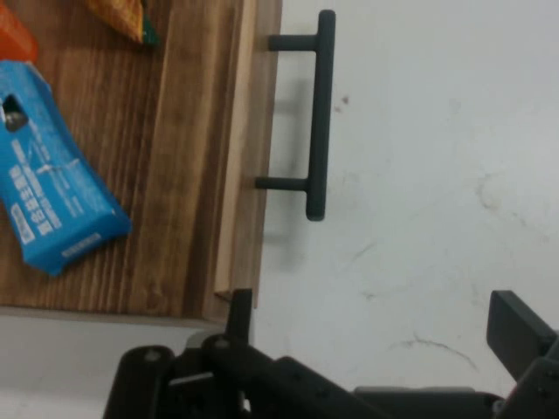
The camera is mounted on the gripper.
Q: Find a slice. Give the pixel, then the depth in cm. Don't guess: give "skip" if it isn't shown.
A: skip
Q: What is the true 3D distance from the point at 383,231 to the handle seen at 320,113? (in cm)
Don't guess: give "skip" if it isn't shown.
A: About 12.0 cm.
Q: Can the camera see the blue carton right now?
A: Yes.
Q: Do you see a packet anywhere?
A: Yes.
